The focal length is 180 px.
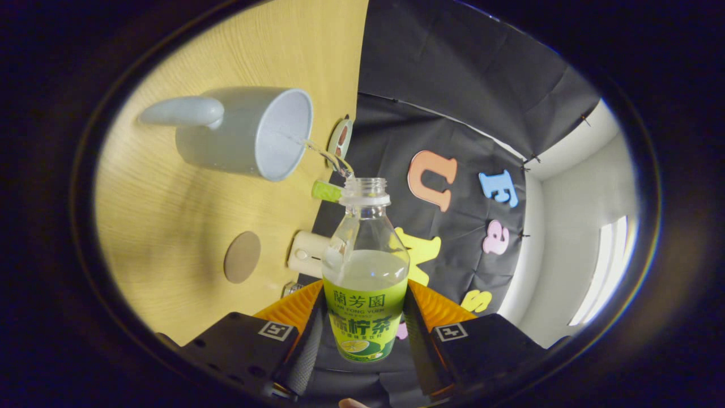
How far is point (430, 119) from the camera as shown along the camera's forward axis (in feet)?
2.818

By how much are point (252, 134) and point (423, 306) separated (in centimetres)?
15.8

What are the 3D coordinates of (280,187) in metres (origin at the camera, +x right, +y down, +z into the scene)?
(-0.172, -0.046, 0.331)

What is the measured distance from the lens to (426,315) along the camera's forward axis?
3.30 inches

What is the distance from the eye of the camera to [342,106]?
0.525 m

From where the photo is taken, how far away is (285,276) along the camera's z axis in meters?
0.478

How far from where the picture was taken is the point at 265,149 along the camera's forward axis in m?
0.100

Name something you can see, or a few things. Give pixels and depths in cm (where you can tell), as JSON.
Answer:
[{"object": "cream-coloured cylinder", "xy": [306, 253], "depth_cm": 41.6}, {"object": "wooden table", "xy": [170, 226]}, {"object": "grey cup", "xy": [243, 133], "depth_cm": 8.2}, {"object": "clear plastic bottle", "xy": [365, 272]}, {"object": "round brown coaster", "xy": [242, 256], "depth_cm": 23.6}]

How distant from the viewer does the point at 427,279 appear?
0.765 meters

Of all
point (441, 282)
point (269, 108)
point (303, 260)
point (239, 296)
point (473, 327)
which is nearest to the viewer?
point (473, 327)

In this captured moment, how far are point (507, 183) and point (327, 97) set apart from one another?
1176 mm

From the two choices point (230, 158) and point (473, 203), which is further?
point (473, 203)

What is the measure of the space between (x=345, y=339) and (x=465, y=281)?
3.024 ft

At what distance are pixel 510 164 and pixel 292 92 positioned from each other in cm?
140.9

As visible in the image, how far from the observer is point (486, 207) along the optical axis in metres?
0.869

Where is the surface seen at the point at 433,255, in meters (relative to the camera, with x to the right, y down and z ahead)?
(0.306, 0.257, 0.782)

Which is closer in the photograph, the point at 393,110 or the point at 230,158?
the point at 230,158

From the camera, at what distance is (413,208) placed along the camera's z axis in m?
0.789
